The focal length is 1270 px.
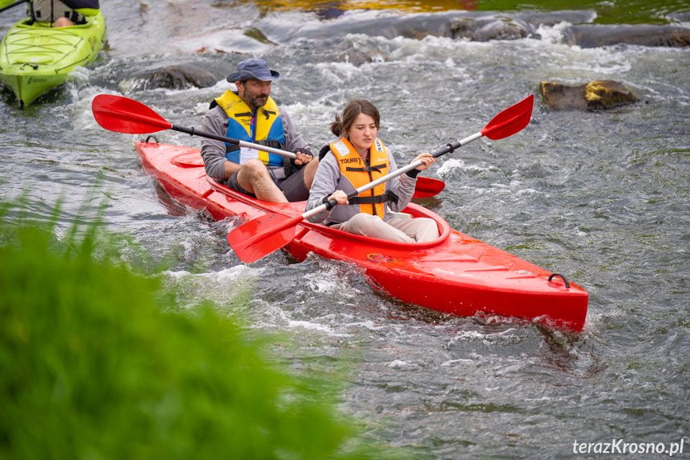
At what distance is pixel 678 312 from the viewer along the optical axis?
6.75 m

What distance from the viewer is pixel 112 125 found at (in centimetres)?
934

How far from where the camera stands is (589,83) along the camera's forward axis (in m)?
14.9

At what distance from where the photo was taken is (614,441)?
4.76 meters

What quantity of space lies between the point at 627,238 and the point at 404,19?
13.3 metres

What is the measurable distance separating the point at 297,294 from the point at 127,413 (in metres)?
4.98

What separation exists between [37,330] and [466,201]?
26.8 feet

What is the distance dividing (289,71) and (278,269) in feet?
33.3

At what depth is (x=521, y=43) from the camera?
19.5 m

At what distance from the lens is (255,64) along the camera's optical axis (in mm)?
9023

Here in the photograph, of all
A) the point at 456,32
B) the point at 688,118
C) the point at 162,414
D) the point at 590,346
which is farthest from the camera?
the point at 456,32

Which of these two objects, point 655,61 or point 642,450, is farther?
point 655,61

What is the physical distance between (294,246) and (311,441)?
5.78 m

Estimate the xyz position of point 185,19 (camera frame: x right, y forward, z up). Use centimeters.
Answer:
(-306, 2420, 402)

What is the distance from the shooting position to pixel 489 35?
20.1m

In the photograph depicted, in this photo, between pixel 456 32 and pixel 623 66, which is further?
pixel 456 32

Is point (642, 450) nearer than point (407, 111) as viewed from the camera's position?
Yes

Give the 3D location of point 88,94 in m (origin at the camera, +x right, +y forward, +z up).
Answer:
(-3.20, 15.78, 1.69)

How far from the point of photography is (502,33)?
792 inches

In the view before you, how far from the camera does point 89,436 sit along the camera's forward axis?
208cm

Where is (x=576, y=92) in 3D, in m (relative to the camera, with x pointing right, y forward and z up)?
(2.71, 14.83, 1.61)

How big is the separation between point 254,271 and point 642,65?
11.0 m

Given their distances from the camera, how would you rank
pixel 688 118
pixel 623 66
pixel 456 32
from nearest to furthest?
pixel 688 118, pixel 623 66, pixel 456 32
